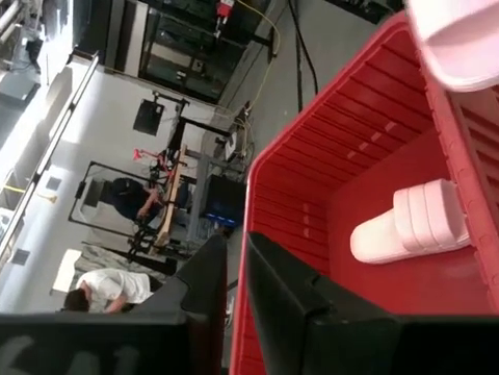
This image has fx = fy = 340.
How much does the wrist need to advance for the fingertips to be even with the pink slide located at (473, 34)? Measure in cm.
20.4 cm
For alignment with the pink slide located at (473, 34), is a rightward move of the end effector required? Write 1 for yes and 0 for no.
1
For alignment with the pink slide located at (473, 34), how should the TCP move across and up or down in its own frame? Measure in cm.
right by 20.7 cm; up by 8.2 cm
